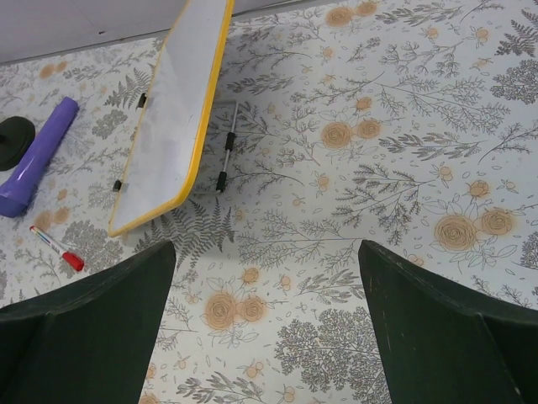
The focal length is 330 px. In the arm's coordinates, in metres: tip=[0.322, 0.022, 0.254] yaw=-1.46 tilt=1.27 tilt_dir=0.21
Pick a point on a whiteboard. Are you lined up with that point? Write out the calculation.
Whiteboard: pixel (161, 167)
Spot straight below the gripper: (337, 300)
Offset right in the image ≈ -0.139 m
Offset up in the image ≈ 0.113 m
Image right, in the arm's axes = (cos(yaw), sin(yaw)) = (cos(-1.46), sin(-1.46)) = (0.111, -0.994)
Image up, in the arm's axes = (-sin(yaw), cos(yaw)) = (0.994, 0.111)
Move = offset right × image right + offset up × image up = -0.139 × (0.111, -0.994) + 0.113 × (0.994, 0.111) = (0.097, 0.151) m
Goal = tip + move = (0.322, 0.022) + (0.097, 0.151) = (0.419, 0.173) m
Distance to move = √(0.097² + 0.151²) = 0.179 m
Lined up (within 0.02 m)? 0.179 ≥ 0.02, so no
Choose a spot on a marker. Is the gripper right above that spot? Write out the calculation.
Marker: pixel (76, 261)
Spot straight below the gripper: (337, 300)
Offset right in the image ≈ -0.377 m
Offset up in the image ≈ 0.066 m
Image right, in the arm's axes = (cos(yaw), sin(yaw)) = (cos(-1.46), sin(-1.46)) = (0.111, -0.994)
Image up, in the arm's axes = (-sin(yaw), cos(yaw)) = (0.994, 0.111)
Move = offset right × image right + offset up × image up = -0.377 × (0.111, -0.994) + 0.066 × (0.994, 0.111) = (0.024, 0.382) m
Goal = tip + move = (0.322, 0.022) + (0.024, 0.382) = (0.346, 0.404) m
Distance to move = √(0.024² + 0.382²) = 0.383 m
Lined up (within 0.02 m)? 0.383 ≥ 0.02, so no
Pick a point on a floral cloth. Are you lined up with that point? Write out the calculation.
Floral cloth: pixel (387, 130)
Spot straight below the gripper: (337, 300)
Offset right in the image ≈ 0.079 m
Offset up in the image ≈ 0.200 m
Image right, in the arm's axes = (cos(yaw), sin(yaw)) = (cos(-1.46), sin(-1.46)) = (0.111, -0.994)
Image up, in the arm's axes = (-sin(yaw), cos(yaw)) = (0.994, 0.111)
Move = offset right × image right + offset up × image up = 0.079 × (0.111, -0.994) + 0.200 × (0.994, 0.111) = (0.208, -0.056) m
Goal = tip + move = (0.322, 0.022) + (0.208, -0.056) = (0.530, -0.034) m
Distance to move = √(0.208² + (-0.056)²) = 0.215 m
Lined up (within 0.02 m)? 0.215 ≥ 0.02, so no
